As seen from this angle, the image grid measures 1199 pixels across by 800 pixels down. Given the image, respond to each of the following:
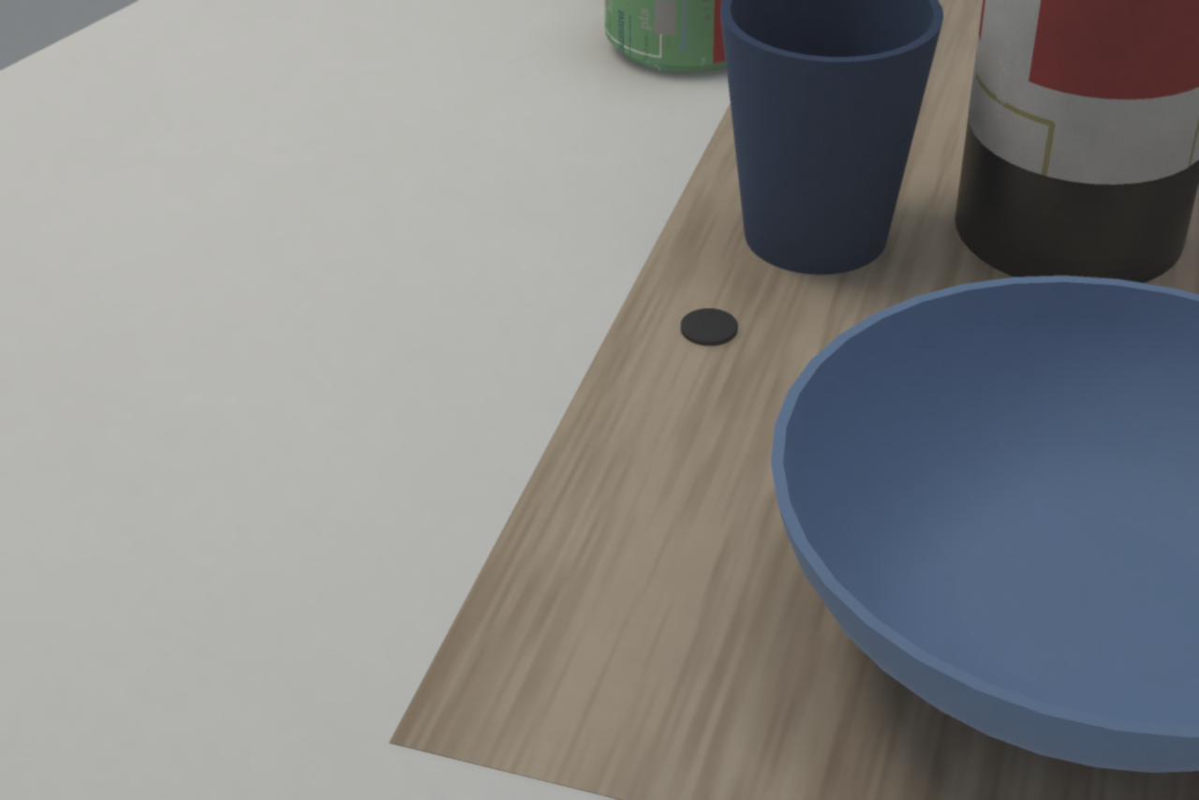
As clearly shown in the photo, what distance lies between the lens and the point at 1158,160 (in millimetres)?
529

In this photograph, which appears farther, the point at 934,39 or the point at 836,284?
the point at 836,284

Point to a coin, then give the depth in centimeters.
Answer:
(709, 327), 54.1 centimeters

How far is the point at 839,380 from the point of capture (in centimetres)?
45.8

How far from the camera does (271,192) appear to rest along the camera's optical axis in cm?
61.4

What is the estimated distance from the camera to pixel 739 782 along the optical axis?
403 millimetres

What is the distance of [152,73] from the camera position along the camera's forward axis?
686 mm

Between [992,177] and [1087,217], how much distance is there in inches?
1.30

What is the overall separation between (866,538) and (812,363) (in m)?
0.047

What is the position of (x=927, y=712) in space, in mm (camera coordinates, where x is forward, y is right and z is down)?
(419, 80, 76)

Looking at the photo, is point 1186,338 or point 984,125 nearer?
point 1186,338

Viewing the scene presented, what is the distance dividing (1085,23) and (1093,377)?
105 millimetres

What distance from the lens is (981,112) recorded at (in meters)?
0.549

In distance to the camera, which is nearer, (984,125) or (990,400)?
(990,400)

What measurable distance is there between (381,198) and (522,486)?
0.165 meters

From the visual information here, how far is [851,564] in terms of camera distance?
0.436 m

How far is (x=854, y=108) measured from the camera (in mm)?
520

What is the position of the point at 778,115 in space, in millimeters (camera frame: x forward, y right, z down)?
(527, 55, -87)
